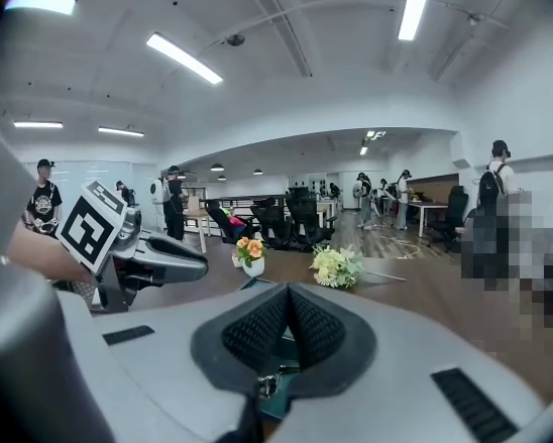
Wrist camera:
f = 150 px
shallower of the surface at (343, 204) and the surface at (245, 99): The surface at (245, 99)
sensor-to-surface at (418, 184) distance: 10.9 ft
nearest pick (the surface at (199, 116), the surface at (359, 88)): The surface at (359, 88)
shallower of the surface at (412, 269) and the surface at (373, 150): The surface at (412, 269)
